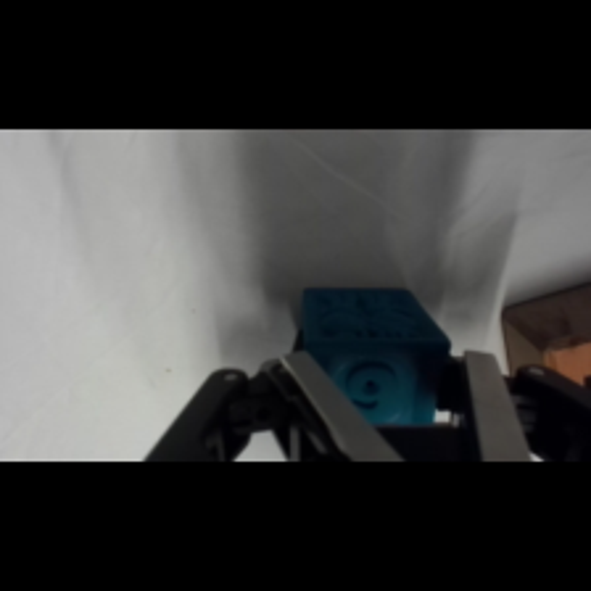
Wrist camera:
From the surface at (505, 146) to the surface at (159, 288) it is 0.177 meters.
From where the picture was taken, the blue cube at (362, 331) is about 0.124 meters away.
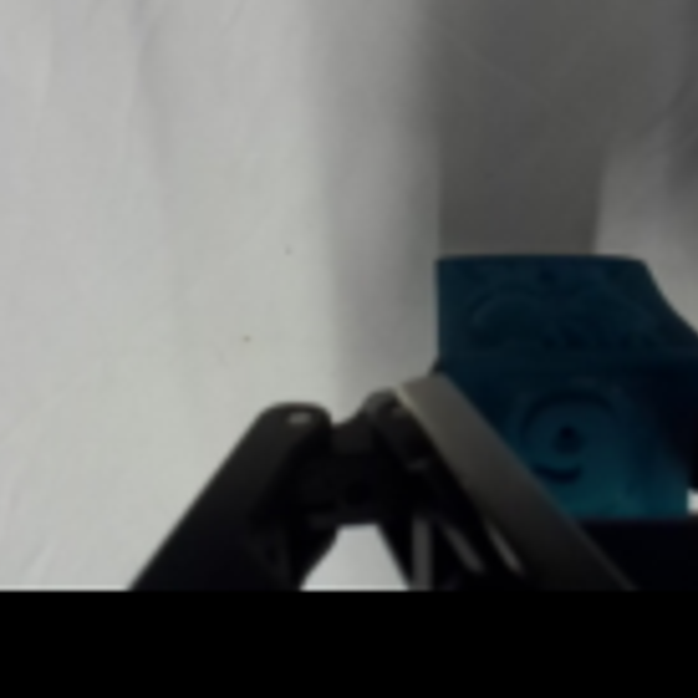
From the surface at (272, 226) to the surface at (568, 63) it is 0.125 meters.
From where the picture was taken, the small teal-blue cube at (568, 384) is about 0.117 meters away.
